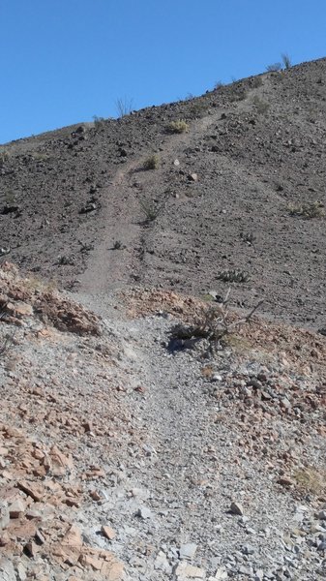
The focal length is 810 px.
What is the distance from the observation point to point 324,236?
62.1 ft

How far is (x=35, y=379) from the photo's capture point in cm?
792

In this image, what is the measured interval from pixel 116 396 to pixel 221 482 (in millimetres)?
1700

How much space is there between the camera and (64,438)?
22.5ft

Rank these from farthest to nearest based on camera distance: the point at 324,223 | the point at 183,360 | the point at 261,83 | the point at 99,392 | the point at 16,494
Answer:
the point at 261,83 → the point at 324,223 → the point at 183,360 → the point at 99,392 → the point at 16,494

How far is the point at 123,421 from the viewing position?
775 cm

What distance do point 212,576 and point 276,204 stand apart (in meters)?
16.0

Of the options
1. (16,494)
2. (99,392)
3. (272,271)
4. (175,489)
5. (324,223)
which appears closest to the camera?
(16,494)

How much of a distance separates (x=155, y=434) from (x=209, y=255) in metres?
9.92

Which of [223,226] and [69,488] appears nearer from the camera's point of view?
[69,488]

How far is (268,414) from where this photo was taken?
8.79 metres

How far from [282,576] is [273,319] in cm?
774

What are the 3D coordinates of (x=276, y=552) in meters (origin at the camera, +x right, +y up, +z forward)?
(0.85, -1.97, 6.11)

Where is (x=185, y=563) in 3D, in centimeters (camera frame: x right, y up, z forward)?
(16, -191, 569)

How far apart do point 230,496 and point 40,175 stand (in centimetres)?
1825

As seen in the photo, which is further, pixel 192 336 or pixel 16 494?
pixel 192 336

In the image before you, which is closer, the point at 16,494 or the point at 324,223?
the point at 16,494

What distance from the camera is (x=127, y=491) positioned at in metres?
6.48

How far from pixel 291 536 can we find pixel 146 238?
39.5ft

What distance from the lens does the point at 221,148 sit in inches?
955

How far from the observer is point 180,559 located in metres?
5.74

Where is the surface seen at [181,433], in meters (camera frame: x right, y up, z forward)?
(0.18, -1.40, 7.98)

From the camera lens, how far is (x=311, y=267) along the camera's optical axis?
16891 millimetres
